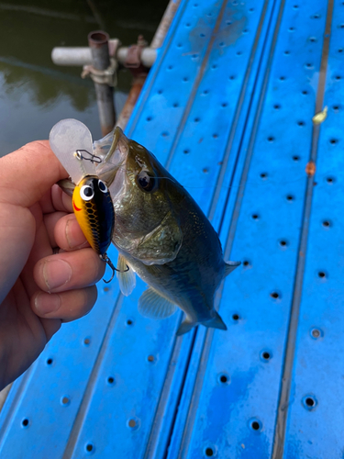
Q1. Guess how far the metal pipe at (100, 87) is from the lens.
A1. 800mm.

